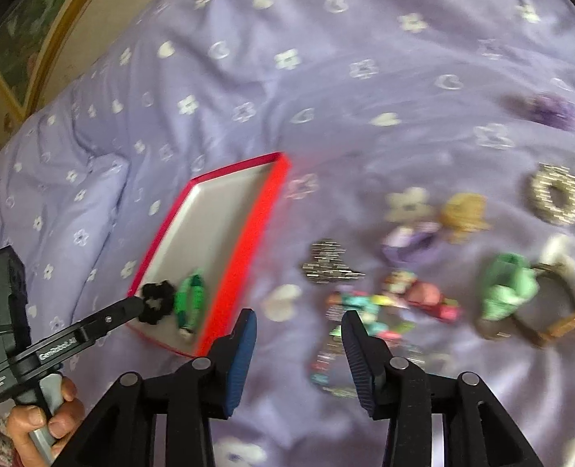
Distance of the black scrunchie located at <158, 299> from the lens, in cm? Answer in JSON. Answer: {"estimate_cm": 31.1}
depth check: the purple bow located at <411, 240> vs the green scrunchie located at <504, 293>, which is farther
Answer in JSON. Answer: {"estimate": "purple bow"}
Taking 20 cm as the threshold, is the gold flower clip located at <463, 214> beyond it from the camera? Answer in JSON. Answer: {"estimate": false}
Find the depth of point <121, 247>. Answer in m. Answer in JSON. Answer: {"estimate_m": 0.510}
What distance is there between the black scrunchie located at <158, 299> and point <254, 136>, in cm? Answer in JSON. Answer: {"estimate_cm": 32.4}
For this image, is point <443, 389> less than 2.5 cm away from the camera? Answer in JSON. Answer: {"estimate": false}
